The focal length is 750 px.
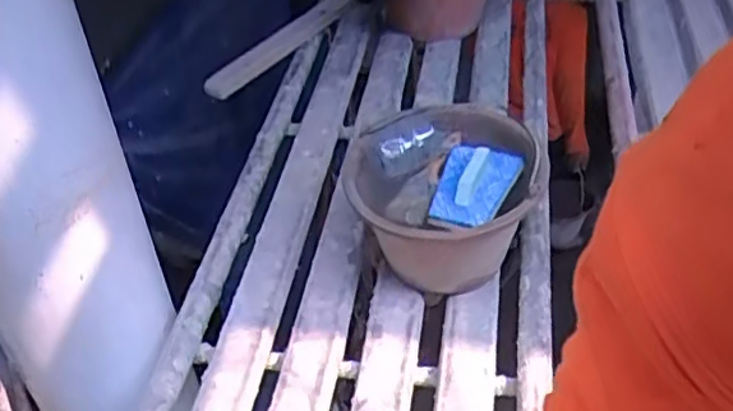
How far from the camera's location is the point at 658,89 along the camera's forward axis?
127.1cm

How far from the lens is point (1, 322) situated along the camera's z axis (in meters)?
0.91

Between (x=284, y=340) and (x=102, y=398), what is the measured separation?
28.4 cm

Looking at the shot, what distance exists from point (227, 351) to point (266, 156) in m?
0.39

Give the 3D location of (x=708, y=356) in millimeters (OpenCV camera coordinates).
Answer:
(104, 46, 228)

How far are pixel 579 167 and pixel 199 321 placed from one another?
83.63 inches

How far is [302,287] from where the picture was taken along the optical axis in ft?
3.30

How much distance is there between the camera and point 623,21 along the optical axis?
4.694 ft

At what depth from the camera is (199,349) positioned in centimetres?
99.8

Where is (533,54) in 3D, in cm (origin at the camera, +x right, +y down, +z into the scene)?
(30.1, -27.3, 134.9)

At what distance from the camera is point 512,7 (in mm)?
1510

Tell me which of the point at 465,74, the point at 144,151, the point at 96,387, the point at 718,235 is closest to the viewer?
the point at 718,235

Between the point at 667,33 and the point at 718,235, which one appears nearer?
the point at 718,235

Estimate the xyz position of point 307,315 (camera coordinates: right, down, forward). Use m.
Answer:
(-0.076, 0.141, 0.955)

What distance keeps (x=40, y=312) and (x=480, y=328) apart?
53.6 cm

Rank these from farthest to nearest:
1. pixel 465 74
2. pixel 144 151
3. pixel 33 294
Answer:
pixel 144 151
pixel 465 74
pixel 33 294

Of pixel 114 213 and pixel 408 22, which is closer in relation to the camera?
pixel 114 213

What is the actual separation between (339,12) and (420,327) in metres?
0.75

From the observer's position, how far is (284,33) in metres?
1.38

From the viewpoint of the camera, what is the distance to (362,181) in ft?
3.07

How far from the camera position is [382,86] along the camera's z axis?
1322 millimetres

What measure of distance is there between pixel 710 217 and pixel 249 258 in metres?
0.88

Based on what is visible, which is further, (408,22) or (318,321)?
(408,22)
